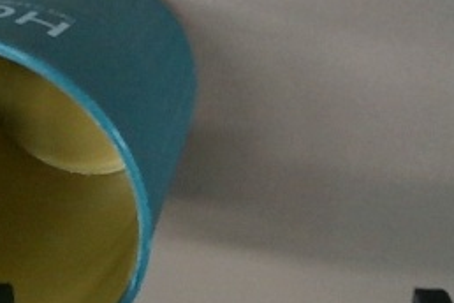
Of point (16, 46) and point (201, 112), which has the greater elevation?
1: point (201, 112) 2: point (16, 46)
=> 2
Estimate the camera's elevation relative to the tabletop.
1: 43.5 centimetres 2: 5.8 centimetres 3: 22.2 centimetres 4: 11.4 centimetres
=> 3
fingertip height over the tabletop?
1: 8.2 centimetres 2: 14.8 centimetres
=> 1
